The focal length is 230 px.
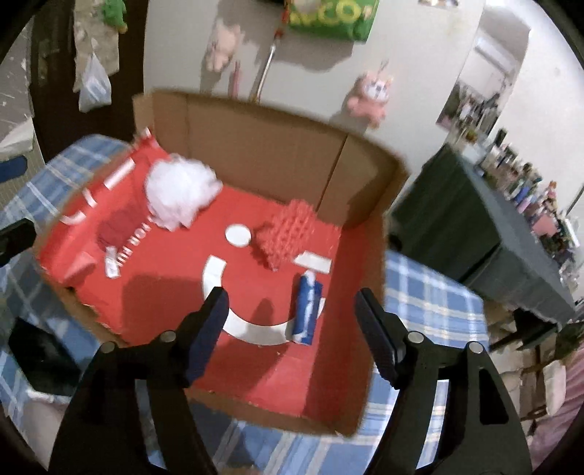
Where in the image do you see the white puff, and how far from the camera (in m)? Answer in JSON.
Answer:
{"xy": [181, 199], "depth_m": 0.229}

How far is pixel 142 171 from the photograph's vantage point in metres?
0.271

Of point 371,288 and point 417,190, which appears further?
point 417,190

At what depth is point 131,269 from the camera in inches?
8.23

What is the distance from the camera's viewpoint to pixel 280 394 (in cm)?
16.9

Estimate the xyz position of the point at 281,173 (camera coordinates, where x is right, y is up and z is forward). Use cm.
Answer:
(-1.1, 7.8, 28.8)

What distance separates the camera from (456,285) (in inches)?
12.06

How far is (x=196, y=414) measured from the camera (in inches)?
5.44

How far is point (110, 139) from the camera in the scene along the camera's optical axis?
364 millimetres

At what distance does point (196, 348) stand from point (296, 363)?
153 millimetres

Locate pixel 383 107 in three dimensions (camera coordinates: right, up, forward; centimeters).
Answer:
(40.5, 54.6, 81.2)

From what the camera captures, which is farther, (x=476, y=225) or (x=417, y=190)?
(x=417, y=190)

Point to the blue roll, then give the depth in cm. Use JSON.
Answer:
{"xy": [306, 314], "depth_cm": 21.2}

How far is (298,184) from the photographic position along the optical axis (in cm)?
29.3

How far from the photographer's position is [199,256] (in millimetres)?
243

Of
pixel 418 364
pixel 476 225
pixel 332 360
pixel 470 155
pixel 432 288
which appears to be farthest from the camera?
pixel 470 155

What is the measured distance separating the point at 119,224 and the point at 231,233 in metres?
0.144

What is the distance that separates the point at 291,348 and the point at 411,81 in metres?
1.078

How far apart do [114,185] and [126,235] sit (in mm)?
87
